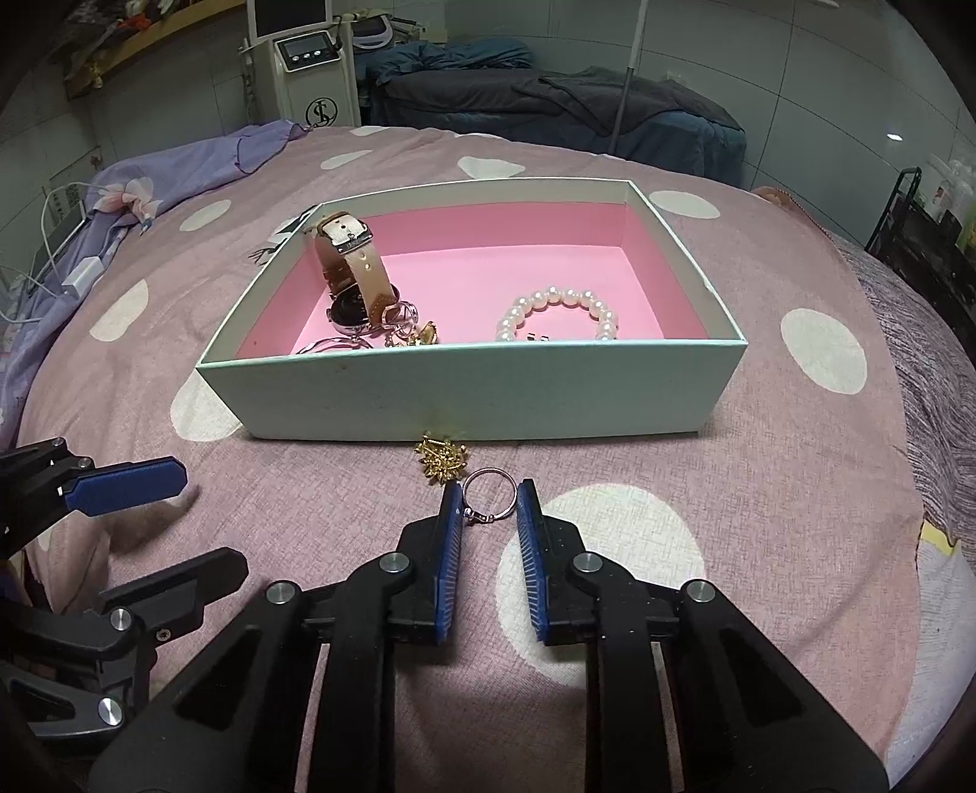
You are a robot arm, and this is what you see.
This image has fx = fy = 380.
Question: which of the box and the purple cloth at pixel x=208, y=172 does the camera see from farther away
Answer: The farther one is the purple cloth.

Question: Estimate the gold brooch at pixel x=442, y=458's real width, not how big it looks in the image. Roughly is fine.
Answer: Roughly 16 mm.

Question: How far into the scene is the gold brooch at pixel x=442, y=458, counting from the camera? Roughly is fine.
Answer: Depth: 134 mm.

Question: how far is it the purple cloth at pixel x=208, y=172 to the box at pixel x=462, y=249
Roughly is fine.
Answer: ~476 mm

